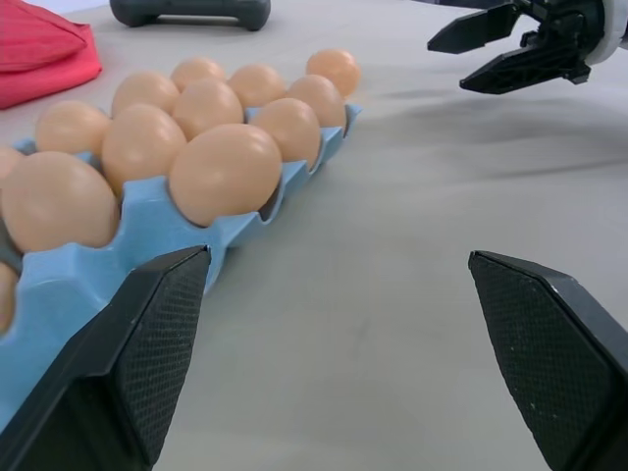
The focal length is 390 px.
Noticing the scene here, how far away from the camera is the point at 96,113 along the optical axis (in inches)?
7.67

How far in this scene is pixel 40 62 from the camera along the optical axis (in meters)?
0.337

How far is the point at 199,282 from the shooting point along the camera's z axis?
0.095 meters

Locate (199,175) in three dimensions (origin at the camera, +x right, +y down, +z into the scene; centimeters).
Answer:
(-5.1, -2.7, 17.3)

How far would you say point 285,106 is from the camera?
20.6cm

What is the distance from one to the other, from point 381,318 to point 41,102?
1.187 feet

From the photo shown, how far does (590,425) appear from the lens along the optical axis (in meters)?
0.060

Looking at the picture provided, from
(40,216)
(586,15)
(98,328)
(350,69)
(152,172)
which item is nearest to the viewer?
(98,328)

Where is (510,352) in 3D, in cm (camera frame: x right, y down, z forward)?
(4.3, 2.5, 8.3)

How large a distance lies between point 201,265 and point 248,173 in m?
0.084

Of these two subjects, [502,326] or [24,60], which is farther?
[24,60]

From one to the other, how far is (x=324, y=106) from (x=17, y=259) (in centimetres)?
17.1

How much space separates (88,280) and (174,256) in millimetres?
69

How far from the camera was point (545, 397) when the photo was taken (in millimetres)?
71

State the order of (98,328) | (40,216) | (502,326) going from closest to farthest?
(98,328), (502,326), (40,216)

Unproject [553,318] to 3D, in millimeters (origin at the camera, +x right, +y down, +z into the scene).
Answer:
(43, 15, 68)

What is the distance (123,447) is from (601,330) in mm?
80

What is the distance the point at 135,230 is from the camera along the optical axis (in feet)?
0.563

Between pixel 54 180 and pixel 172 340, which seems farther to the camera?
pixel 54 180

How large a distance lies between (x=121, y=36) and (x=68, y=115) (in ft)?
1.285

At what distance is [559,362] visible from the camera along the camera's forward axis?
0.067m

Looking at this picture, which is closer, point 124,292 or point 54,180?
point 124,292

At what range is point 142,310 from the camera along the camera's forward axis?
6.5cm
